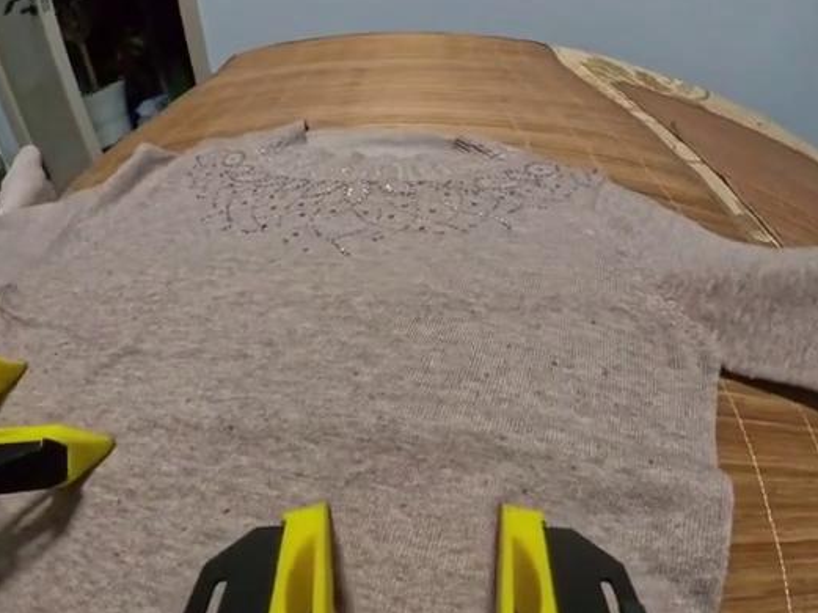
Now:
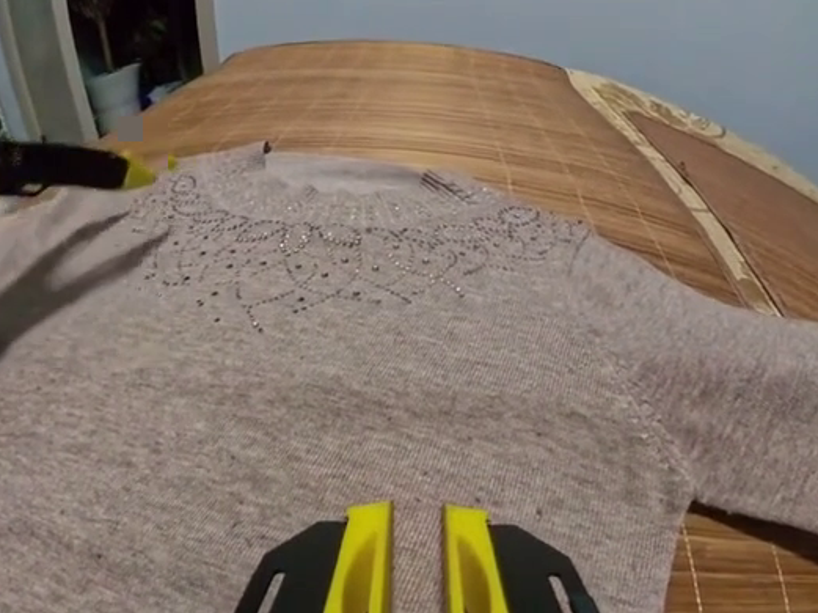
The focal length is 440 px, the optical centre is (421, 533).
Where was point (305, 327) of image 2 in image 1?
[387, 251]
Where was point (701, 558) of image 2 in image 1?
[742, 408]
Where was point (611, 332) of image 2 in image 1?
[635, 250]
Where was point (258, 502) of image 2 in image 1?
[371, 372]
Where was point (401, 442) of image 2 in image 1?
[486, 325]
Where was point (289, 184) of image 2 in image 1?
[336, 153]
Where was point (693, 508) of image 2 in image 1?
[723, 372]
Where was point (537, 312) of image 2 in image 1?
[573, 236]
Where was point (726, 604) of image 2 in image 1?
[769, 444]
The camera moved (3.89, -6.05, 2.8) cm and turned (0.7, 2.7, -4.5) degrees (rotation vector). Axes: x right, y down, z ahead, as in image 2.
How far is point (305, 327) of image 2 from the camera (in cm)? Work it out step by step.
Same point in image 1: (387, 251)
Lens distortion: too large to triangulate
Depth ~ 20.0 cm
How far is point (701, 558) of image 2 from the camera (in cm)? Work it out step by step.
Same point in image 1: (742, 408)
Lens distortion: too large to triangulate
Depth ~ 17.3 cm
